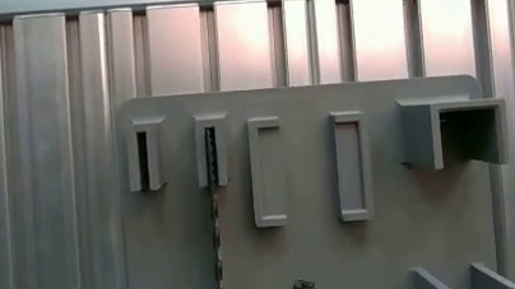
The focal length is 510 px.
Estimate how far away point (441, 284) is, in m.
0.256
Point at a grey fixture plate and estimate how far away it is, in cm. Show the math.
Pixel: (344, 218)
Endpoints: (127, 251), (493, 225)
Apparent size = sqrt((493 - 127)**2 + (251 - 225)**2) = 367 px
Physical size ~ 20.8 cm
Depth = focal length * physical size / apparent size = 510 * 20.8 / 367 = 28.9 cm
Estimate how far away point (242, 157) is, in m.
0.284
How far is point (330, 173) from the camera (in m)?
0.284
